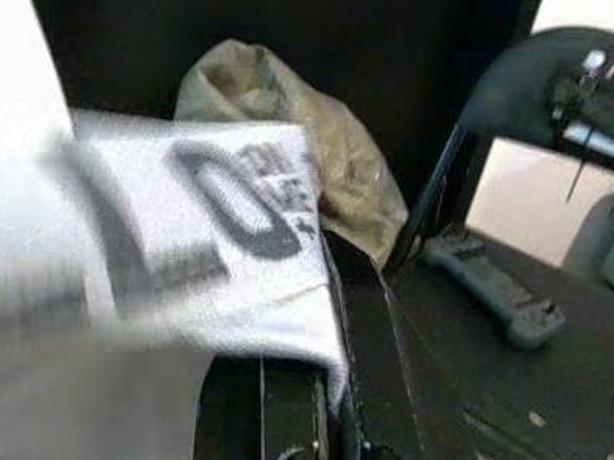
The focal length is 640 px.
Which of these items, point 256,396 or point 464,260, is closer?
point 256,396

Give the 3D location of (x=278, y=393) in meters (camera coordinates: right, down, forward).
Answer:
(-0.003, 0.018, 0.072)

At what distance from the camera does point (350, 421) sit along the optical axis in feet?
0.231

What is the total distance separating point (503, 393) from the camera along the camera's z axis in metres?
0.792

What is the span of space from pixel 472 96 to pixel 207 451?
922mm

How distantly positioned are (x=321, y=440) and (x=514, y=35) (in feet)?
3.666

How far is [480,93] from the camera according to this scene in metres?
0.917

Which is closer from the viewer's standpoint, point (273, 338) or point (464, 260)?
point (273, 338)

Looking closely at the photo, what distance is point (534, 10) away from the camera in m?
1.059

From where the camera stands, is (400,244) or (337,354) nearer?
(337,354)

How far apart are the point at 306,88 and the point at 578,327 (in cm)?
53.2

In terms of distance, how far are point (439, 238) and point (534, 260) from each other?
15.5 cm

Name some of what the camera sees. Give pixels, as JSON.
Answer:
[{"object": "shirt", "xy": [162, 238]}]

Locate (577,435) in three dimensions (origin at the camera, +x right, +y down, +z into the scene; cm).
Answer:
(30.2, 23.0, 76.4)

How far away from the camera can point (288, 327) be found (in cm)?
8.3

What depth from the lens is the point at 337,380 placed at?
0.240 ft

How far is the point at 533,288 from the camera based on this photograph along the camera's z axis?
94.1 cm

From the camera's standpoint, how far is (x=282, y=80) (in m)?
0.998
